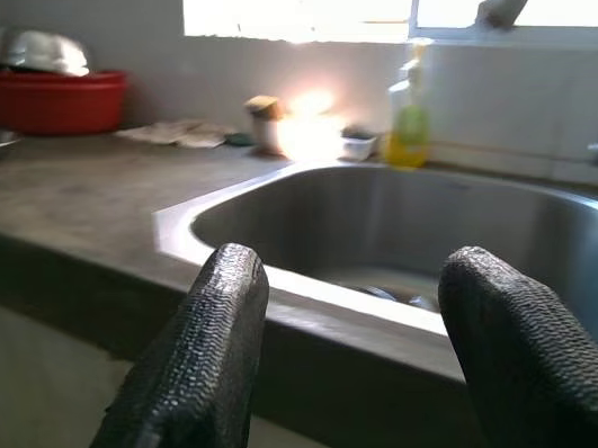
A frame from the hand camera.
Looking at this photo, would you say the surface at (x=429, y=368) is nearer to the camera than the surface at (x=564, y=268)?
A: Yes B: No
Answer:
A: Yes
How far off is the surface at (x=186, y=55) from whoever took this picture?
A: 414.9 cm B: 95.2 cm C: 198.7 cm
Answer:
B: 95.2 cm
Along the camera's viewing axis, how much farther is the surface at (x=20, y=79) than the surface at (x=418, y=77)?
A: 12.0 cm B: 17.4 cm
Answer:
A: 12.0 cm
